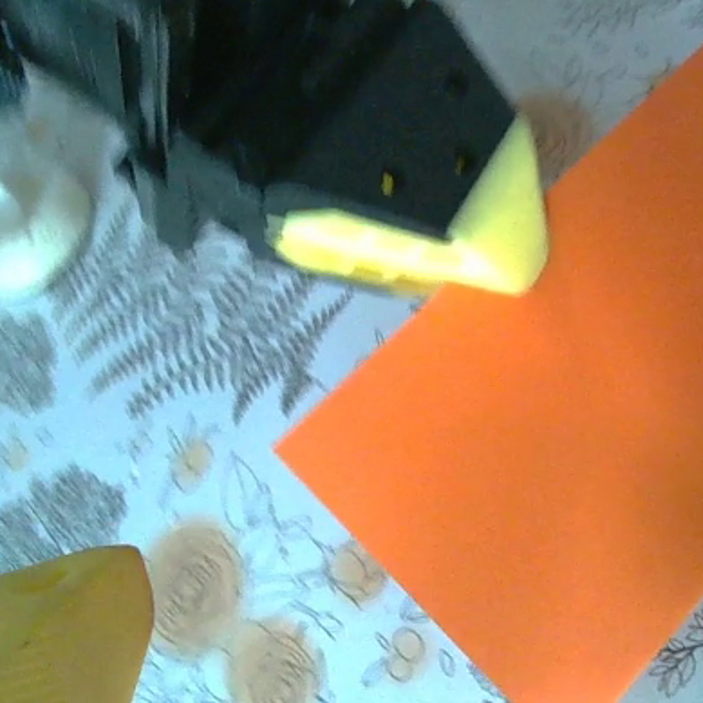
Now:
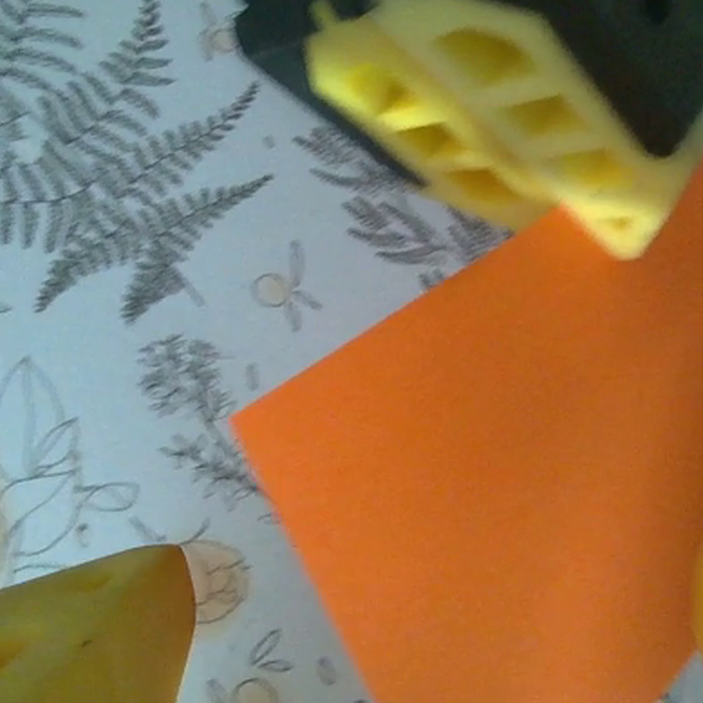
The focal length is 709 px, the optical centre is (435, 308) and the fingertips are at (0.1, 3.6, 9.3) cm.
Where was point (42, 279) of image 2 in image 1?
[233, 403]
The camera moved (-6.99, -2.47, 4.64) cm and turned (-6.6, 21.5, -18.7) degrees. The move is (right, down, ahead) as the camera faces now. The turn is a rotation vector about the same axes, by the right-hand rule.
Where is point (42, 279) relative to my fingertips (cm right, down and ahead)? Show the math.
Match in image 1: (233, 403)
Lens distortion: small
Corrected for the turn = (233, 403) rotated by (6.6, -21.5, 18.7) degrees = (-112, 199)
Shift in x = -112 - 42 = -154 px
Pixels from centre = -112 - 435 = -547 px
Depth = (focal length * move right - pixels from centre * move ahead) / shift = (709 * (-6.99) - (-547) * 4.64) / (-154) = (-4955.91 - (-2538.08)) / (-154) = -2417.83 / (-154) = 15.7 cm
Right of the camera = (x - centre x) * depth / focal length = (42 - 435) * 15.7 / 709 = -8.7 cm
Down from the camera = (y - centre y) * depth / focal length = (279 - 308) * 15.7 / 709 = -0.6 cm
From the fingertips = (right, down, depth) - fingertips = (-8.7, -0.6, 15.7) - (0.1, 3.6, 9.3) = (-8.8, -4.2, 6.4) cm
Would the fingertips close on that exact spot? no
